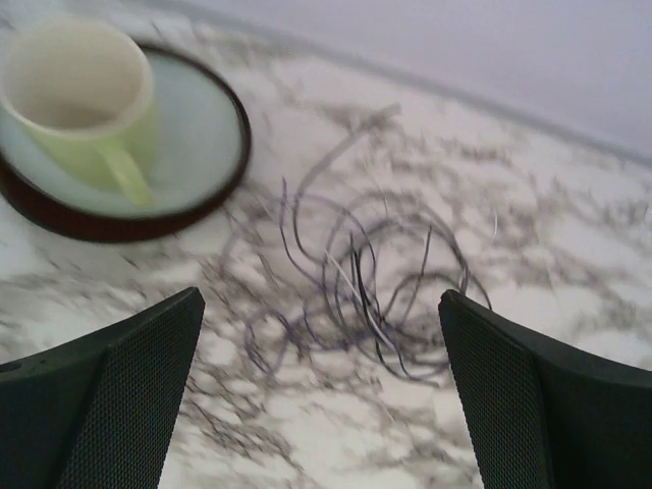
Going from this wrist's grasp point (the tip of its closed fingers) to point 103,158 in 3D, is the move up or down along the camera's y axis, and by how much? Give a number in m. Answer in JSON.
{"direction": "up", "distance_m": 0.069}

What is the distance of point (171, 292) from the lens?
317 mm

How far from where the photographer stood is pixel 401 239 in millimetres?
395

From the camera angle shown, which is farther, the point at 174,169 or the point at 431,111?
the point at 431,111

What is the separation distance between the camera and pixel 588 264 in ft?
1.480

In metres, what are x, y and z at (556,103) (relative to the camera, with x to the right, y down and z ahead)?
(0.307, -0.189, 0.525)

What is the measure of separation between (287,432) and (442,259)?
21.8cm

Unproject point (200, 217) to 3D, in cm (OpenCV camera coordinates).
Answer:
(-10.1, -2.3, 32.0)

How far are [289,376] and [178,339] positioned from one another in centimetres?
20.8

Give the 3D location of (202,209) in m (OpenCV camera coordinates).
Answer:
(-0.100, -0.030, 0.324)

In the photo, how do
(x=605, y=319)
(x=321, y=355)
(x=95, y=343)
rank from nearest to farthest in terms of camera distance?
(x=95, y=343) < (x=321, y=355) < (x=605, y=319)

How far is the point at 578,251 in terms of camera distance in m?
0.454

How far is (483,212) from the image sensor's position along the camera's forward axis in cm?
43.7

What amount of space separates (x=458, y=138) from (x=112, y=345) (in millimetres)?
458

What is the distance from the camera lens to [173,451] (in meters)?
0.278

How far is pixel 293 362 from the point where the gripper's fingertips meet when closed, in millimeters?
191

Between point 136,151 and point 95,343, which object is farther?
point 136,151

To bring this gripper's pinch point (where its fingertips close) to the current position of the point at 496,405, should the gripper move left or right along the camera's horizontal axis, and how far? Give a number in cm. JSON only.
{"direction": "right", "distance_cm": 5.0}

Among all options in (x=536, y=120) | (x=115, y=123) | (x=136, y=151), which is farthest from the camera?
(x=536, y=120)

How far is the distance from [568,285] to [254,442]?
361 millimetres

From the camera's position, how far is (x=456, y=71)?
50.4 cm

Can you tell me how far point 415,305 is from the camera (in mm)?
372

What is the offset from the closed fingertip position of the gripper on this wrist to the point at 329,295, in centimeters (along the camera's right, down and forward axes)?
(1.0, 2.6, 20.3)

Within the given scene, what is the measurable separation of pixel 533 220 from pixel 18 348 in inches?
19.51

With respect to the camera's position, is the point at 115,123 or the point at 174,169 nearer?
the point at 115,123

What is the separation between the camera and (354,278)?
1.199 ft

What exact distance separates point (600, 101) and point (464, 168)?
230 millimetres
